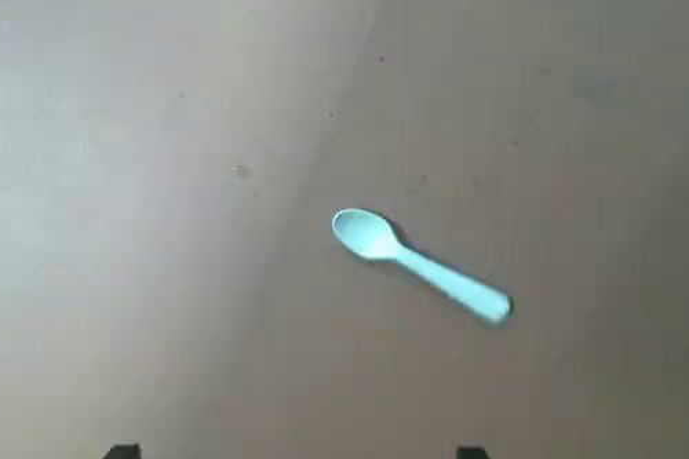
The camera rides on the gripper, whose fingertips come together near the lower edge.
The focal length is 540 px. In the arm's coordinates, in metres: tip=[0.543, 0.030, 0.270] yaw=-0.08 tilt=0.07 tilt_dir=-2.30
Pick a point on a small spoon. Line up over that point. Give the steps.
Small spoon: at (420, 263)
Going straight down, the gripper lands at: (336, 279)
Gap right in the picture ≈ 0.064 m
Gap up in the picture ≈ 0.012 m
Picture right, in the arm's axes = (cos(yaw), sin(yaw)) = (cos(-0.08), sin(-0.08)) = (0.997, -0.080)
Picture up, in the arm's axes = (-sin(yaw), cos(yaw)) = (0.080, 0.997)
Move = gap right × picture right + gap up × picture up = 0.064 × (0.997, -0.080) + 0.012 × (0.080, 0.997) = (0.065, 0.007) m
Goal = tip + move = (0.543, 0.030) + (0.065, 0.007) = (0.608, 0.037) m
Length of the move = √(0.065² + 0.007²) = 0.065 m
Lined up before the move (within 0.02 m)? 0.065 ≥ 0.02, so no
